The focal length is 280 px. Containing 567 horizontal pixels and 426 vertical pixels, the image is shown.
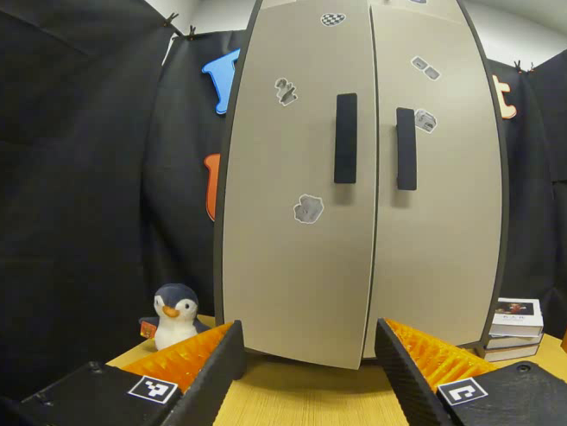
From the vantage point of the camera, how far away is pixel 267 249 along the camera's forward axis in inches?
16.52

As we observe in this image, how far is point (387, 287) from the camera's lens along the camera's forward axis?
14.68 inches

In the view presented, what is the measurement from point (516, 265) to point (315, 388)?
2.991 ft

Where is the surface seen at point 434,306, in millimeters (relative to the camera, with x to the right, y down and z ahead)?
(233, 172, 366)

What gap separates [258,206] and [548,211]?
1.15m

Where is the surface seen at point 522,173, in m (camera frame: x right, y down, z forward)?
(0.935, -0.172, 0.775)

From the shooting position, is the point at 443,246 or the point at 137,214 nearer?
the point at 443,246

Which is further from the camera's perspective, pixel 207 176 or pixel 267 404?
pixel 207 176

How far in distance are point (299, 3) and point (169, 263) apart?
0.95m

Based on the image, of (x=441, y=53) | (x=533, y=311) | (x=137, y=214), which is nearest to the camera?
(x=441, y=53)

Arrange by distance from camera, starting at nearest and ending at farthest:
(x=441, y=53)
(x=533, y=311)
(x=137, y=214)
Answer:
(x=441, y=53)
(x=533, y=311)
(x=137, y=214)

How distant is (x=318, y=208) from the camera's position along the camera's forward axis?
1.288ft

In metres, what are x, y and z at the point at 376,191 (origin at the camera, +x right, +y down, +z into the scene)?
(0.131, -0.034, 0.373)

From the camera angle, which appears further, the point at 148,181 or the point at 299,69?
the point at 148,181

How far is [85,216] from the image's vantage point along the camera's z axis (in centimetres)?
67.0

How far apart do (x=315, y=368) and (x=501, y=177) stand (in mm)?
550

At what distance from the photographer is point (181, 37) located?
38.04 inches

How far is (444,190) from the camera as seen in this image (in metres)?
0.37

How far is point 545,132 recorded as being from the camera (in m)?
0.73

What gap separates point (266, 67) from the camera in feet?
1.39

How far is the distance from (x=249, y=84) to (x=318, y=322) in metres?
0.46

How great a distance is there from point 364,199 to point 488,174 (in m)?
0.23

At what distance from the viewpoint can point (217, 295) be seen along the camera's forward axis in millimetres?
457
